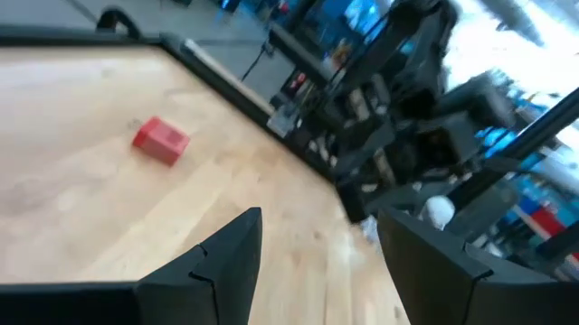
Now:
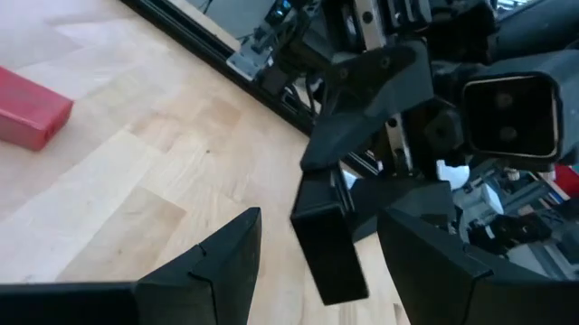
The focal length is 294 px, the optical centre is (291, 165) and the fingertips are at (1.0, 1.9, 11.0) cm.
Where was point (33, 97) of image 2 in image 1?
[175, 134]
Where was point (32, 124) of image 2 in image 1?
[174, 150]
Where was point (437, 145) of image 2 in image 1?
[402, 166]
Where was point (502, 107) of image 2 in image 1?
[434, 142]
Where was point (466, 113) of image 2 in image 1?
[417, 147]
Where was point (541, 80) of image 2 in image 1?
[442, 131]
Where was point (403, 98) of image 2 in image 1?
[381, 142]
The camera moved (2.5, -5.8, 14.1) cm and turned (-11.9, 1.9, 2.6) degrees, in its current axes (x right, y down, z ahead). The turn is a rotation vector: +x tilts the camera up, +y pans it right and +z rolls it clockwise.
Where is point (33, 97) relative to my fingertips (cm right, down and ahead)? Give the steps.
Match in image 1: (175, 134)
Lens distortion: small
With the camera's turn undone = (175, 134) rotated by (11.9, -1.9, -2.6) degrees = (155, 75)
Parallax in x = 155 - 33 = 122 px
Pixels from centre = 155 - 291 = -136 px
Depth = (focal length * move right - pixels from centre * move ahead) / parallax = (294 * 2.5 - (-136) * 14.1) / 122 = (735 - (-1917.6)) / 122 = 2652.6 / 122 = 21.7 cm
Right of the camera ≈ -19.3 cm
Down from the camera ≈ -5.1 cm
Offset = (right, down, depth) - fingertips = (-19.3, -5.1, 21.7) - (1.0, 1.9, 11.0) = (-20.3, -7.0, 10.7) cm
Between the fingers? no
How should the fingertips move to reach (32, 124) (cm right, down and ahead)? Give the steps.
Match in image 1: (174, 150)
Lens distortion: small
With the camera's turn undone = (174, 150) rotated by (11.9, -1.9, -2.6) degrees = (157, 92)
Parallax in x = 157 - 32 = 125 px
Pixels from centre = 157 - 291 = -134 px
Depth = (focal length * move right - pixels from centre * move ahead) / parallax = (294 * 2.5 - (-134) * 14.1) / 125 = (735 - (-1889.4)) / 125 = 2624.4 / 125 = 21.0 cm
Right of the camera ≈ -18.8 cm
Down from the camera ≈ -3.0 cm
Offset = (right, down, depth) - fingertips = (-18.8, -3.0, 21.0) - (1.0, 1.9, 11.0) = (-19.8, -4.9, 10.0) cm
Between the fingers? no
